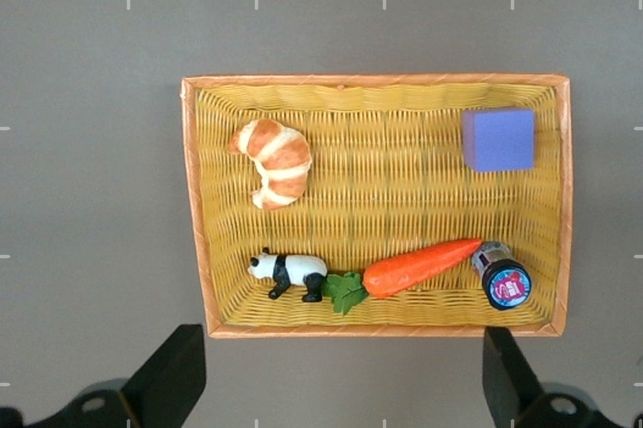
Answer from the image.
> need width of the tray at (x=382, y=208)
My estimate is 28.0 cm.
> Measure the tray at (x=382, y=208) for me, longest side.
It's 39.7 cm long.
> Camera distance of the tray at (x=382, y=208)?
The depth is 55.8 cm.
